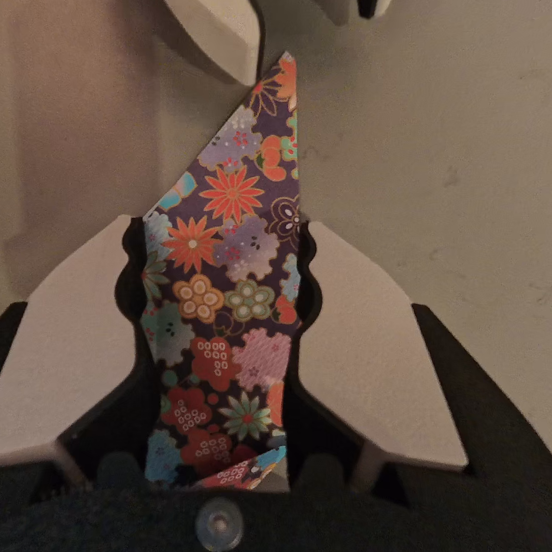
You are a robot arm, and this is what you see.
the point at <55, 429> distance from viewpoint	2.4 inches
the floral paper at <227, 268> to the point at <478, 134> straight line	4.1 inches
depth at the point at <336, 159>	5.7 inches
the point at <28, 137> range from camera	5.0 inches
the floral paper at <227, 268> camera range	5.7 inches
farther-by the point at <519, 297> vs the point at <441, 413>	3.5 inches
closest to lens, the point at <478, 134> or the point at <94, 246>	the point at <94, 246>
